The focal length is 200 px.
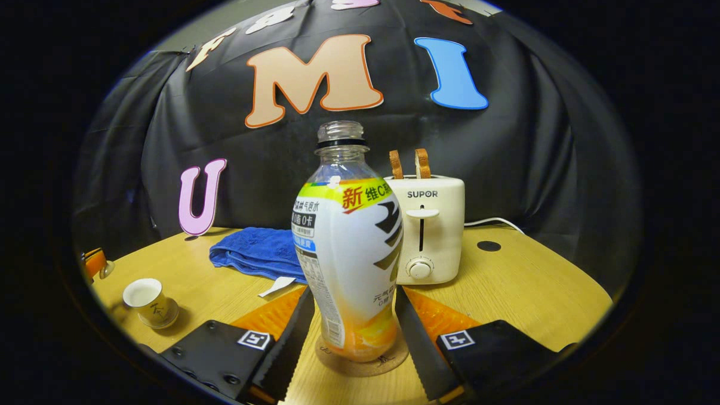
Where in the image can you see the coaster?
(361, 368)

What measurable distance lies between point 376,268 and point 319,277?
26 mm

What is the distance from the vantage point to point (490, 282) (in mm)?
181

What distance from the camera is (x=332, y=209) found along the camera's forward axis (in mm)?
73

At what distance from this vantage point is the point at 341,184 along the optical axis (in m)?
0.077

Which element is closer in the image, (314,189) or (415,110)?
(314,189)

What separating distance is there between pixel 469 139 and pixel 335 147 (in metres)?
0.400

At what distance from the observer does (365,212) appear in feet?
0.245

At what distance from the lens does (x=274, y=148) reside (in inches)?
16.51

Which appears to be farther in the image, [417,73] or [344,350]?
[417,73]

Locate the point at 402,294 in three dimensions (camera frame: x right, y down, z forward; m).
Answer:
(0.033, 0.080, 0.128)

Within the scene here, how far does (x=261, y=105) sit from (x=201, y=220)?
416mm

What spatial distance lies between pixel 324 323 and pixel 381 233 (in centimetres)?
8.1

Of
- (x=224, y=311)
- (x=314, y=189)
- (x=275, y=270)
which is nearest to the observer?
(x=314, y=189)

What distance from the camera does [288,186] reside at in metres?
0.442

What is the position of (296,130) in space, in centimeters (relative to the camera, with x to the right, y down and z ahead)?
(-14.7, -19.2, 40.0)

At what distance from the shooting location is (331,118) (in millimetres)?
385

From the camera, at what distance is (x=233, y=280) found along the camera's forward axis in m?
0.216
